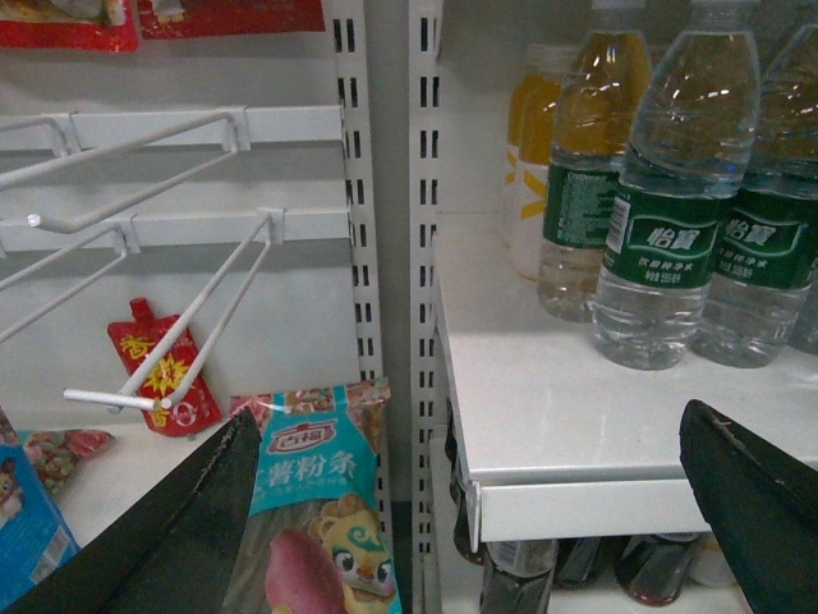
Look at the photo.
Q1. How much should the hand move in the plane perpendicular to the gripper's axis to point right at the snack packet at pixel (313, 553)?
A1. Left: 102 mm, down: 329 mm.

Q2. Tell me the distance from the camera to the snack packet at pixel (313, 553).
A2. Approximately 444 mm.

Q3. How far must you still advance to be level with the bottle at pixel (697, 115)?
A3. Approximately 207 mm.

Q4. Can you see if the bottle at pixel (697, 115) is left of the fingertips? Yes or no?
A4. No.

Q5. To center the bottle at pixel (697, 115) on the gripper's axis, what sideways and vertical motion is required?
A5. Right: 135 mm, up: 28 mm.

